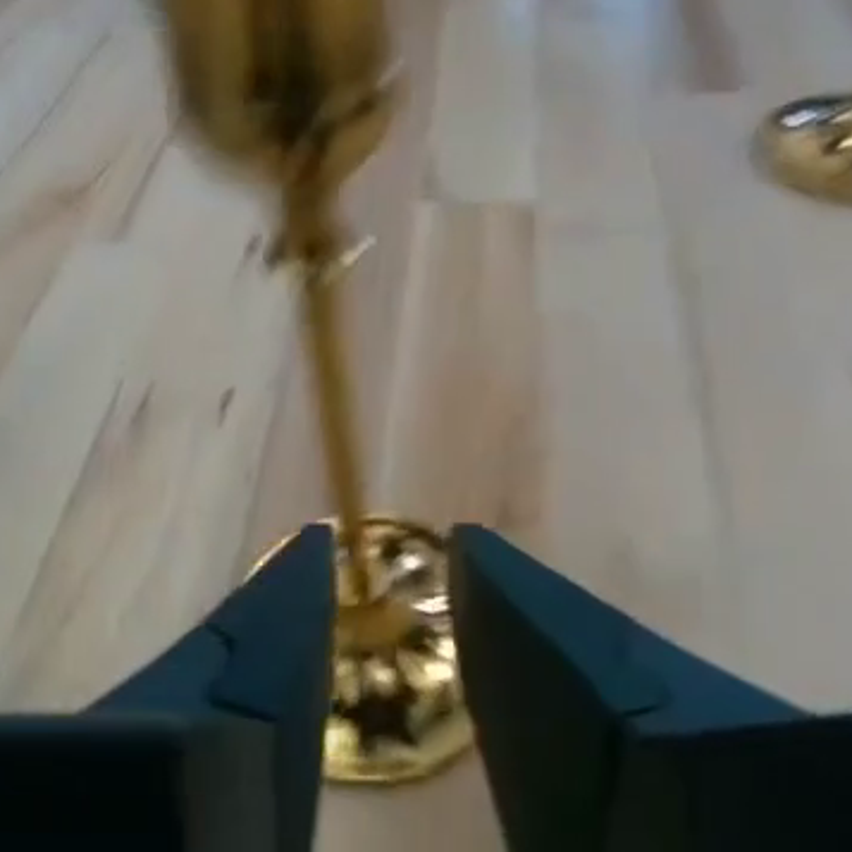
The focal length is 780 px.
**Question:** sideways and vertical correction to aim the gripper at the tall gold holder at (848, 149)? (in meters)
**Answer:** right 0.182, up 0.057

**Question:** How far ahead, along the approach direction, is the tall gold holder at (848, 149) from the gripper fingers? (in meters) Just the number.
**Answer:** 0.203

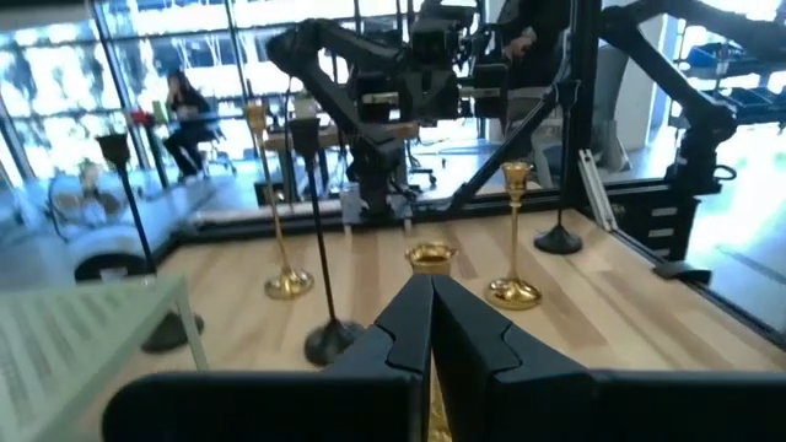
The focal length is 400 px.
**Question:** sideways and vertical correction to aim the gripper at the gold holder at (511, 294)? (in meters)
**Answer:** right 0.130, down 0.190

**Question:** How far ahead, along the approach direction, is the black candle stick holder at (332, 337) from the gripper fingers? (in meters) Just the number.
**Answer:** 0.259

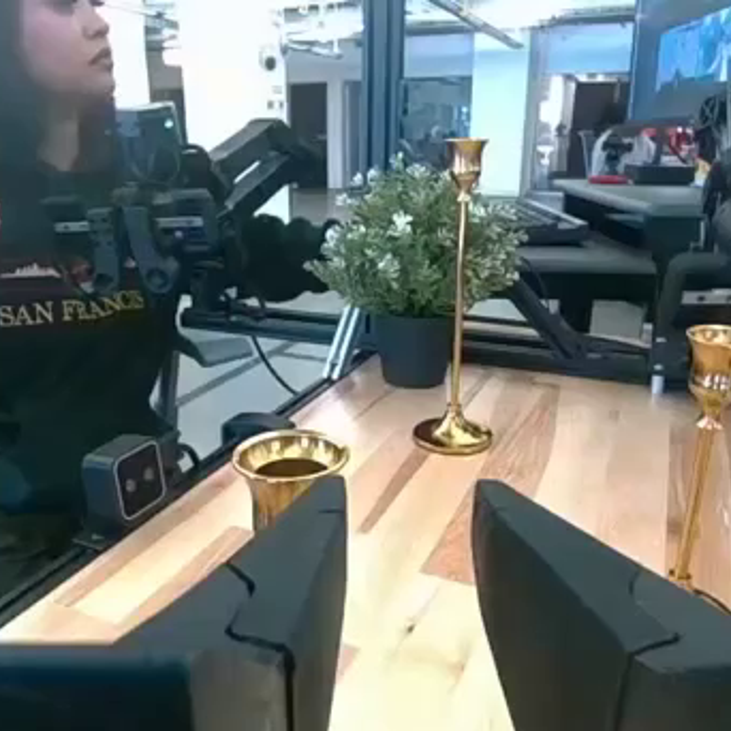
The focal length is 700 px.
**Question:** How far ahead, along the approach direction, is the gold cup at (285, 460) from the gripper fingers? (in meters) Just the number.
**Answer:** 0.088

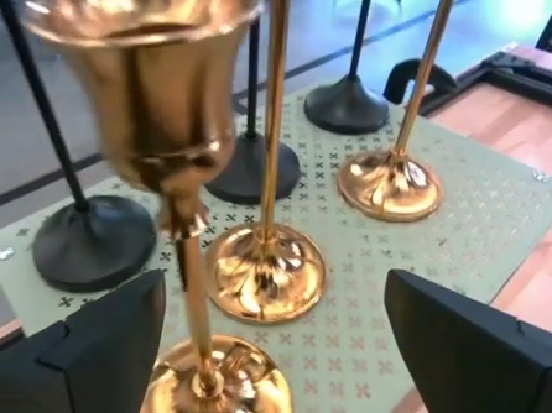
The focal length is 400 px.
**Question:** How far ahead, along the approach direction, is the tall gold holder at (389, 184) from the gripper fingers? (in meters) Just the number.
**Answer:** 0.161

